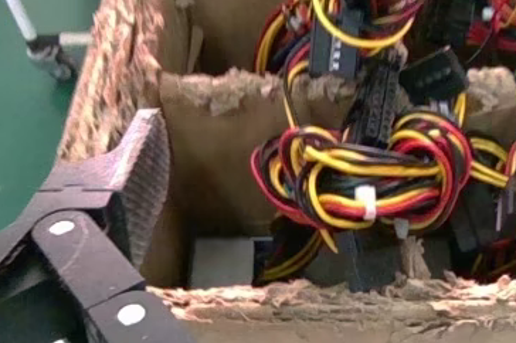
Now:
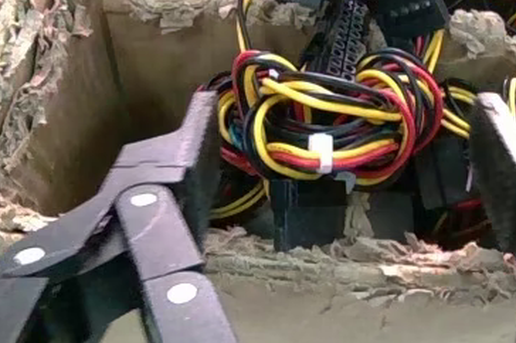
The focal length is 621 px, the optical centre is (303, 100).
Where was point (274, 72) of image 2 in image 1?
[318, 142]
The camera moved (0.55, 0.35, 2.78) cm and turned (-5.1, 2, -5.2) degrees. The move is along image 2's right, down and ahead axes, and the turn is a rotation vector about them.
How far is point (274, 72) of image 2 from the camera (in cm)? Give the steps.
Same point in image 1: (318, 142)
Lens distortion: small
Corrected for the turn = (318, 142) rotated by (5.1, -2, 5.2) degrees = (295, 87)
Shift in x = 295 − 274 = 21 px
Pixels from centre = 295 − 303 = -8 px
Depth = (focal length × move right − pixels from centre × move ahead) ÷ shift = (621 × 0.55 − (-8) × 2.78) ÷ 21 = (341.55 − (-22.24)) ÷ 21 = 363.79 ÷ 21 = 17.3 cm
